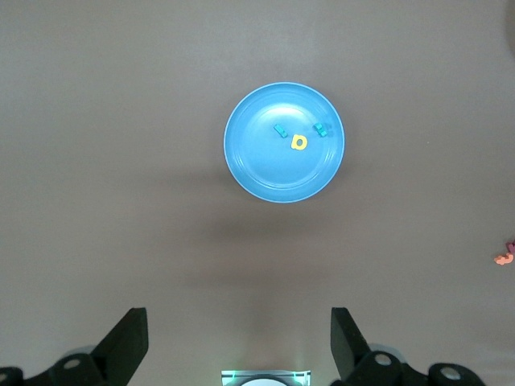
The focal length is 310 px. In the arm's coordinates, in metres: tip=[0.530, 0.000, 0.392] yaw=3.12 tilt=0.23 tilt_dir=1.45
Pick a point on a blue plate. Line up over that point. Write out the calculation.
Blue plate: pixel (262, 169)
Spot straight below the gripper: (258, 161)
Gap right in the image ~ 0.006 m
Gap up in the image ~ -0.013 m
Image right, in the arm's axes = (cos(yaw), sin(yaw)) = (cos(3.12), sin(3.12)) = (-1.000, 0.022)
Image up, in the arm's axes = (-sin(yaw), cos(yaw)) = (-0.022, -1.000)
Move = gap right * image right + gap up * image up = 0.006 * (-1.000, 0.022) + (-0.013) * (-0.022, -1.000) = (-0.006, 0.013) m
New position = tip + move = (0.530, 0.000) + (-0.006, 0.013) = (0.524, 0.013) m
Length of the move = sqrt((-0.006)**2 + 0.013**2) = 0.014 m
Lined up already (within 0.02 m)? 0.014 < 0.02, so yes
